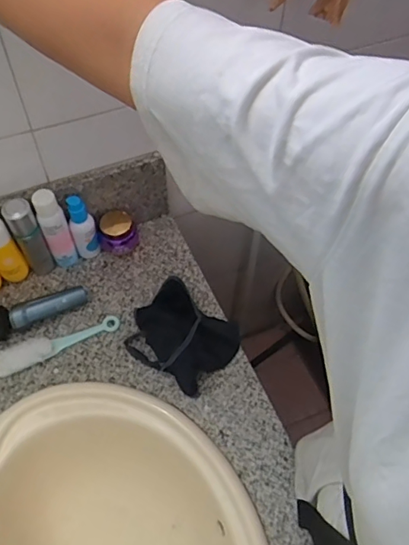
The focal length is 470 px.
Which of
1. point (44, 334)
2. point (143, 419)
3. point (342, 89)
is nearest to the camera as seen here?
point (342, 89)

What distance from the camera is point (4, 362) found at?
73.7 centimetres

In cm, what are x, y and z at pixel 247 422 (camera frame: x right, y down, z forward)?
(6.4, 22.6, 71.6)

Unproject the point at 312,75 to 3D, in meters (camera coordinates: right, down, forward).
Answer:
(0.058, -0.107, 0.257)

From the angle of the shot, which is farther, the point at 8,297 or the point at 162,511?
the point at 8,297

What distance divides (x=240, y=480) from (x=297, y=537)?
0.100m

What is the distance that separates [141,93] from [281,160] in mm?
113

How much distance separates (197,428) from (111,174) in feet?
1.416

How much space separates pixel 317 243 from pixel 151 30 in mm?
171

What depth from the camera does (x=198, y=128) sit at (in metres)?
0.299

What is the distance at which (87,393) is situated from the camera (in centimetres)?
71.8

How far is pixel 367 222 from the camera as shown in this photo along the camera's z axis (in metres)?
0.253

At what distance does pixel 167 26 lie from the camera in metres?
0.295

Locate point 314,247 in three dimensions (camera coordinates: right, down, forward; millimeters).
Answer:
(69, -16, 300)

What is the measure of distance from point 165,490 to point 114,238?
42.3 cm

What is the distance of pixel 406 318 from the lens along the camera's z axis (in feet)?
0.851

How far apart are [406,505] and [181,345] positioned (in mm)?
479

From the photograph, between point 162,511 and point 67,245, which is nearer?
point 162,511

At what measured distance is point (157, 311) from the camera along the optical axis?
76.2cm

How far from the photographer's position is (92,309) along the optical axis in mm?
811

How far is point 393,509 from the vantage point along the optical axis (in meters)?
0.293

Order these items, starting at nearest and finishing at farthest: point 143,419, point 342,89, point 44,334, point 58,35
1. point 342,89
2. point 58,35
3. point 143,419
4. point 44,334

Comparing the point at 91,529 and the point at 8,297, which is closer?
the point at 91,529
